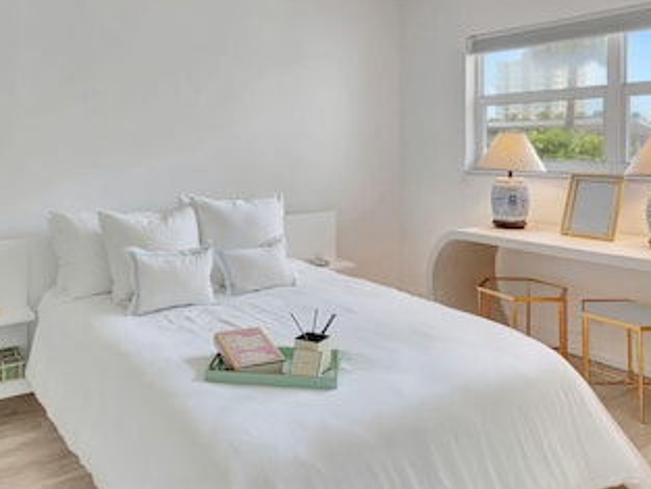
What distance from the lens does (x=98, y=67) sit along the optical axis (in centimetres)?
290

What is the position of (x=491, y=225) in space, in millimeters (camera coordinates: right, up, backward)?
(1013, 145, -3734)

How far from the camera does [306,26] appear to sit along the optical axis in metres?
3.74

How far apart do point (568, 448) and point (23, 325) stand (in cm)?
246

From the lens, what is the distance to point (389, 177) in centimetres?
439

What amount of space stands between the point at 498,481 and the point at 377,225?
106 inches

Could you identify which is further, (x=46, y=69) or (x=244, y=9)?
(x=244, y=9)

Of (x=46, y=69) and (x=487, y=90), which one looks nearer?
(x=46, y=69)

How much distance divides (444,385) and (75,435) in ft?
4.38

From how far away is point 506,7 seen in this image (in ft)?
11.9

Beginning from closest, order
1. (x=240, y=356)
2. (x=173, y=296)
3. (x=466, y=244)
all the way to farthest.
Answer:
(x=240, y=356)
(x=173, y=296)
(x=466, y=244)

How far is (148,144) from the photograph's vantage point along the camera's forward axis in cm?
315

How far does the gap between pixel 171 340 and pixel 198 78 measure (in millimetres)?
1800

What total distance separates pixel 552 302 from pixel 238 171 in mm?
2082

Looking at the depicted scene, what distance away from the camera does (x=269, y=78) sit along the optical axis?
361cm

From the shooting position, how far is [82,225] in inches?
104

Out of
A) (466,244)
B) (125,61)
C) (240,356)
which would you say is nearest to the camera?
(240,356)

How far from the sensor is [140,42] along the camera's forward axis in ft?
9.93

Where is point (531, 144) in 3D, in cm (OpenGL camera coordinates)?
(124, 64, -363)

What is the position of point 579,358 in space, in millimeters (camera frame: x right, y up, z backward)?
(1429, -623, -3615)

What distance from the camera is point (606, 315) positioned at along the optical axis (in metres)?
3.06

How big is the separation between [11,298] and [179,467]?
5.64 feet

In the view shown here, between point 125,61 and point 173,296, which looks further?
point 125,61
